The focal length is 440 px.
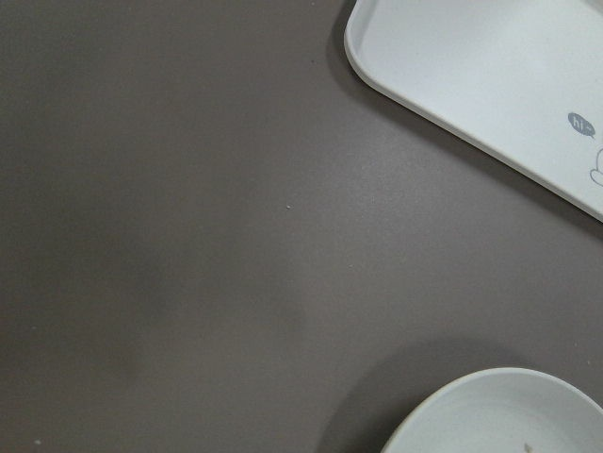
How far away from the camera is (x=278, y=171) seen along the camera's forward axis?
0.824 ft

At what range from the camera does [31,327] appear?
19.3 centimetres

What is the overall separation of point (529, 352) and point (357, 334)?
119 millimetres

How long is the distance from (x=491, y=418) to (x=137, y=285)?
0.207m

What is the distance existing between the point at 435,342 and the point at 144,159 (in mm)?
191

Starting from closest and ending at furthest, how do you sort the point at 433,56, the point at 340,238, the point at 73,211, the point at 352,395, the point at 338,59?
the point at 73,211
the point at 352,395
the point at 340,238
the point at 338,59
the point at 433,56

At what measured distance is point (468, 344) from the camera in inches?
10.33

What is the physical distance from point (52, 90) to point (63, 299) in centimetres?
10.7

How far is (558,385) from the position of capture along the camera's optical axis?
24.3 cm

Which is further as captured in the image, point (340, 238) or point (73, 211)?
point (340, 238)

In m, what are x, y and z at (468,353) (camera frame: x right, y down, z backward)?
(0.099, 0.074, -0.261)

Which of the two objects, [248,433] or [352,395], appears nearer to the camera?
[248,433]

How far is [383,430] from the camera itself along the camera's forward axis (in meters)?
0.232

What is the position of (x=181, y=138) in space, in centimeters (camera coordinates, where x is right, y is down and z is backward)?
(-6.5, -4.9, -23.7)

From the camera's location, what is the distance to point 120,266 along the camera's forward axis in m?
0.211

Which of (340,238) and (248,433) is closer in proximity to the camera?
(248,433)

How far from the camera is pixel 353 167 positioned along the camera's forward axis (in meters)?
0.268

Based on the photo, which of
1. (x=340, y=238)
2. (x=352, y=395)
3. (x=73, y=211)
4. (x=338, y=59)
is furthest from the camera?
(x=338, y=59)

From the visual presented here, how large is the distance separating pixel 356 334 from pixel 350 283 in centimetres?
2.8

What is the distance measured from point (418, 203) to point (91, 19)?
0.216 meters

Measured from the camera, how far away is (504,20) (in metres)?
0.349

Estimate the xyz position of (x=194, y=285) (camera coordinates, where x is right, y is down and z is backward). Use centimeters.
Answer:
(-5.4, 2.8, -22.0)

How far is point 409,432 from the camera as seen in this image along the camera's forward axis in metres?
0.212
